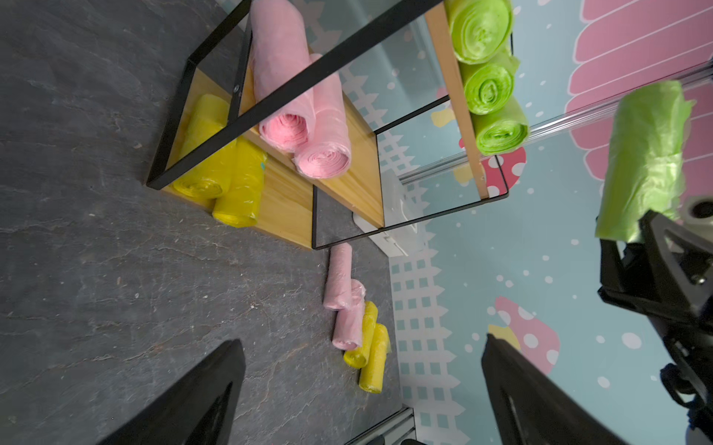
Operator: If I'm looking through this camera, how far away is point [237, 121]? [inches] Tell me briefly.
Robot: From where the picture was taken, point [237, 121] is about 7.9 in away.
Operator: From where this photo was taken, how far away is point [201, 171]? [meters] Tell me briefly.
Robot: Relative to the camera, point [201, 171] sits at a depth of 0.292 m.
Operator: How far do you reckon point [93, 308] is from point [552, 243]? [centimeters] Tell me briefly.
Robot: The distance separating point [93, 308] and point [552, 243] is roughly 90.6 cm.
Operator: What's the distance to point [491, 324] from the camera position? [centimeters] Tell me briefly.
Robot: Measured from the camera, point [491, 324] is 69.4 cm away.
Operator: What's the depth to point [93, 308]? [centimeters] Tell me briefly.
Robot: Point [93, 308] sits 22.7 cm from the camera.
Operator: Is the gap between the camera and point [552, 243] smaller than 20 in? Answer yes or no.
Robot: no
